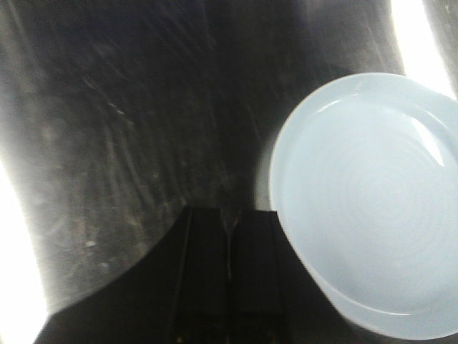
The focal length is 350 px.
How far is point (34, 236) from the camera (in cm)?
22.1
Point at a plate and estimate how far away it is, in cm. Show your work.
Position in the image: (363, 173)
Edge pixels: (363, 74), (363, 327)
Size in pixels = 327 - 74 = 253 px
Real size: about 18.5 cm
Distance from the camera = focal length * real size / size in pixels = 350 * 18.5 / 253 = 25.6 cm
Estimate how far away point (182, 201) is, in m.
0.24
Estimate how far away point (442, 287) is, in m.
0.24
